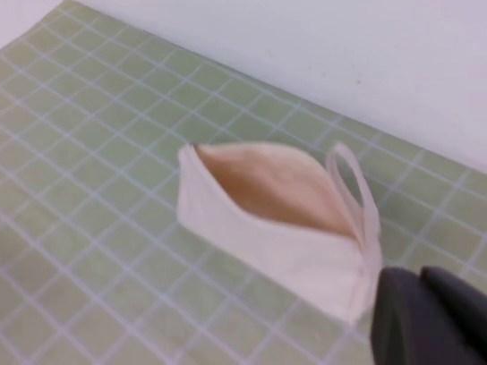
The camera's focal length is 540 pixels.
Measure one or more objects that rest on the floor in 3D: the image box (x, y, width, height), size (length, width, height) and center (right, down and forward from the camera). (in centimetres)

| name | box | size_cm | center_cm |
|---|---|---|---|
| white fabric basket | [177, 143, 205, 180] | [19.8, 17.2, 11.1] | [2.5, 1.1, 50.9] |

